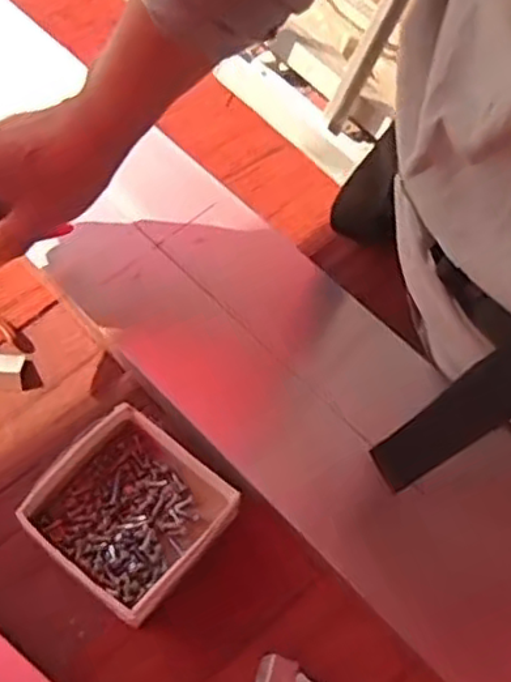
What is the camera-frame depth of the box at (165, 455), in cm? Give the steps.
Edge pixels: (182, 446), (70, 576)
Real size across the line of sight ≈ 10.8 cm
Size in the image = sqrt((182 - 70)^2 + (576 - 446)^2) = 172 px
Focal length ≈ 760 px
Distance from the camera = focal length * real size / size in the image = 760 * 10.8 / 172 = 47.7 cm
